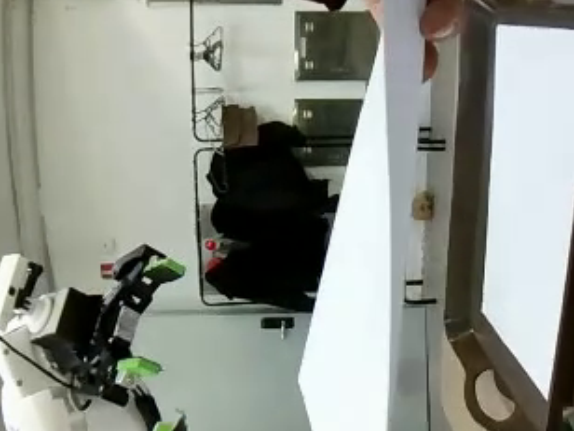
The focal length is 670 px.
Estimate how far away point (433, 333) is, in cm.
437.6
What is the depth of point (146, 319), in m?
4.336
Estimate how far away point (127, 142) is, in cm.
397.4
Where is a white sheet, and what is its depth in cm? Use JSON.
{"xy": [541, 73], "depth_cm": 52.6}
